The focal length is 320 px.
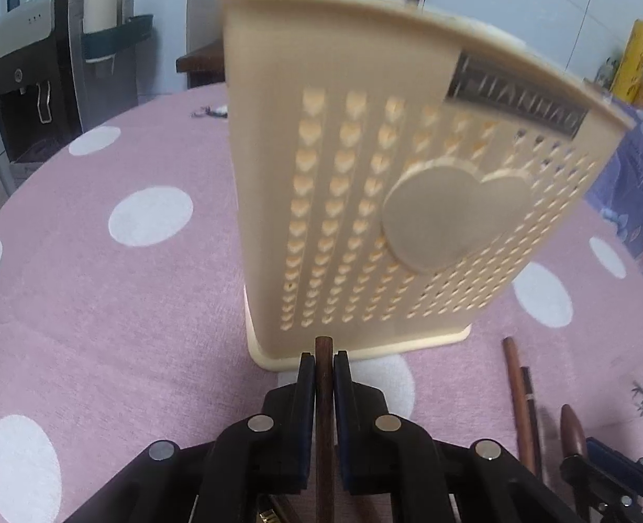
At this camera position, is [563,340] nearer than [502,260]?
No

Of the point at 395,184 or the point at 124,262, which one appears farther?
the point at 124,262

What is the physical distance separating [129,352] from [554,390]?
0.265 meters

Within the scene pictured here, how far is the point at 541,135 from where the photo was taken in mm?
71

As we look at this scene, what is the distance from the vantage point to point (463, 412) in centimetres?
15.0

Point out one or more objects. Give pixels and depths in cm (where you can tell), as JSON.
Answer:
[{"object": "cream plastic utensil holder", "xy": [407, 180], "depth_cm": 7.8}, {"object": "water dispenser", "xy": [30, 85]}, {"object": "dark wooden chopstick", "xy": [323, 452], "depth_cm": 10.2}]

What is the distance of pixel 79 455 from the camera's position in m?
0.103

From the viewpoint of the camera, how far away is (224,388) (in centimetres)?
14.5

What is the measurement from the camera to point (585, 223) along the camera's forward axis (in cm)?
32.4

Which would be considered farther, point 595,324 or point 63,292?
point 595,324

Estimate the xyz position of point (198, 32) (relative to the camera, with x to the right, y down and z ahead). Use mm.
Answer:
(-318, -600, 632)

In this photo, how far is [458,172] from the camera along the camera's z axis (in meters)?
0.078

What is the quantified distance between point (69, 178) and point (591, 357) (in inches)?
19.75

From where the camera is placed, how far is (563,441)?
0.387 feet

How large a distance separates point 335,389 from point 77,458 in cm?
13.8

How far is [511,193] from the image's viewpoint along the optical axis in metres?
0.088

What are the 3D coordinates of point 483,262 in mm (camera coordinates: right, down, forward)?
(67, 0, 121)

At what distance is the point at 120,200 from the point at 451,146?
0.831 ft
